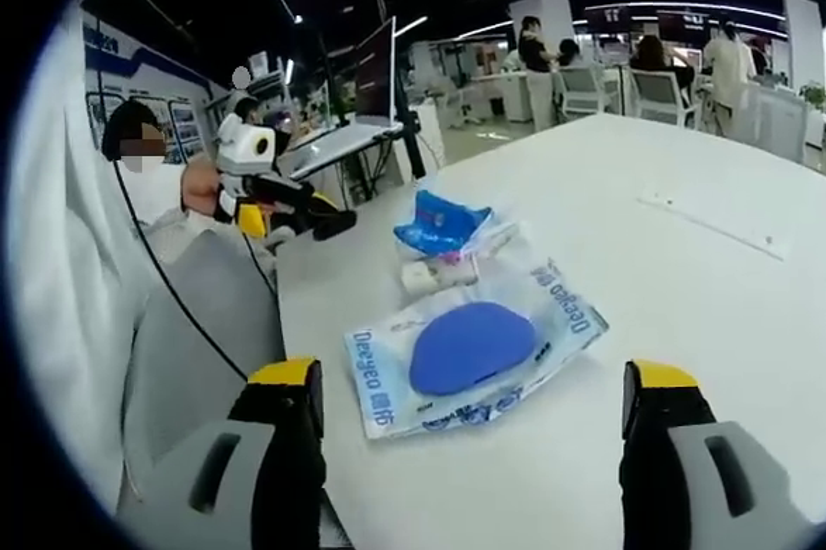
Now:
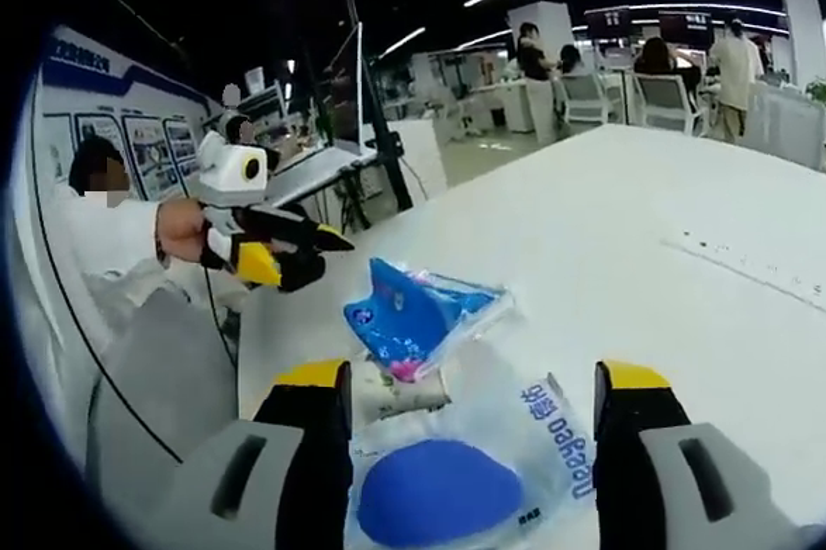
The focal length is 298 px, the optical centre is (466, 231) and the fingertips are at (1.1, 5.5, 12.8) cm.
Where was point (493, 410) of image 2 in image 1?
[512, 281]
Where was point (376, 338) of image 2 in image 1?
[425, 242]
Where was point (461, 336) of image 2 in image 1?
[488, 233]
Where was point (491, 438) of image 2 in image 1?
[512, 299]
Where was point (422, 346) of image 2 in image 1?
[462, 241]
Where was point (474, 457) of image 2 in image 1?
[500, 314]
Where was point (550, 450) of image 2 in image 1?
[553, 304]
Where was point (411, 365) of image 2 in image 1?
[454, 253]
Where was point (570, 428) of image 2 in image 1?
[565, 290]
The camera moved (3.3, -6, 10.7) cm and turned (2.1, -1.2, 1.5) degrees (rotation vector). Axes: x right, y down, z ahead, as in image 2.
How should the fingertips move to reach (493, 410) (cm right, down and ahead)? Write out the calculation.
Match in image 1: (512, 281)
Lens distortion: too large to triangulate
Depth by eye ≈ 17.0 cm
Right of the camera ≈ 1.7 cm
Down from the camera ≈ 11.8 cm
Offset = (right, down, depth) - fingertips = (1.7, 11.8, 17.0) - (1.1, 5.5, 12.8) = (0.6, 6.3, 4.2) cm
Would the fingertips close on that exact spot? no
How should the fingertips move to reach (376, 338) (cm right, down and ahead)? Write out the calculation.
Match in image 1: (425, 242)
Lens distortion: too large to triangulate
Depth by eye ≈ 22.1 cm
Right of the camera ≈ -7.3 cm
Down from the camera ≈ 8.7 cm
Offset = (right, down, depth) - fingertips = (-7.3, 8.7, 22.1) - (1.1, 5.5, 12.8) = (-8.4, 3.2, 9.3) cm
Would the fingertips close on that exact spot? no
